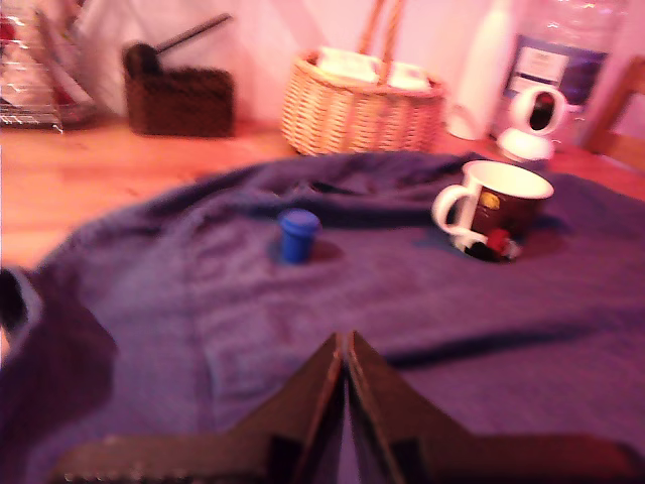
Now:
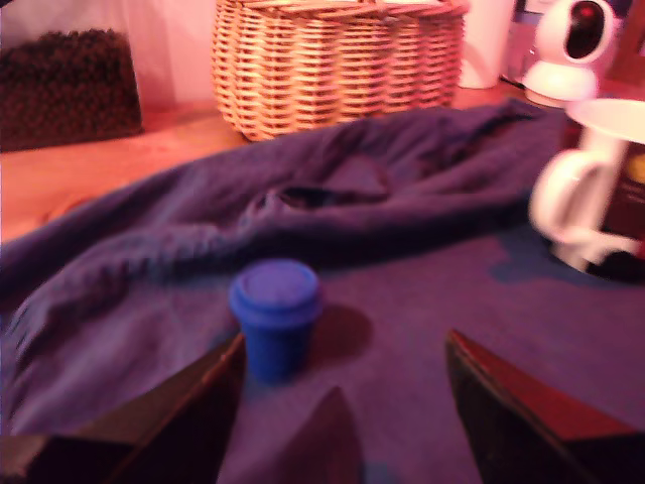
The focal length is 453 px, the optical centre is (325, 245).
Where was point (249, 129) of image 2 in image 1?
[299, 146]
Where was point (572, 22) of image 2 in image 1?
[536, 105]
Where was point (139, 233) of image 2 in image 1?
[241, 191]
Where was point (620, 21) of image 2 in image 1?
[577, 107]
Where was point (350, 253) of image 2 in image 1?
[340, 220]
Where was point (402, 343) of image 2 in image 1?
[354, 261]
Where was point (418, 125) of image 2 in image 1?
[400, 160]
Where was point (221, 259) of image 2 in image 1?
[277, 210]
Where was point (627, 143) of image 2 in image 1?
[481, 186]
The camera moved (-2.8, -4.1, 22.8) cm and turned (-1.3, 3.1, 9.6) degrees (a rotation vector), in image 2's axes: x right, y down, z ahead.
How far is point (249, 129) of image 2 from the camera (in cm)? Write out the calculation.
In image 1: (299, 146)
Lens distortion: small
Corrected for the turn = (299, 146) rotated by (1.3, -3.1, -9.6) degrees = (257, 142)
Parallax in y = 142 - 129 = 13 px
Pixels from centre = 142 - 245 = -103 px
Depth = (focal length * move down - pixels from centre * move ahead) / parallax = (453 * (-4.1) - (-103) * 22.8) / 13 = (-1857.3 - (-2348.4)) / 13 = 491.1 / 13 = 37.8 cm
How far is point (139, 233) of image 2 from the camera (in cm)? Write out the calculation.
In image 1: (241, 191)
Lens distortion: small
Corrected for the turn = (241, 191) rotated by (1.3, -3.1, -9.6) degrees = (206, 197)
Parallax in x = 206 - 139 = 67 px
Pixels from centre = 206 - 325 = -119 px
Depth = (focal length * move right - pixels from centre * move ahead) / parallax = (453 * (-2.8) - (-119) * 22.8) / 67 = (-1268.4 - (-2713.2)) / 67 = 1444.8 / 67 = 21.6 cm
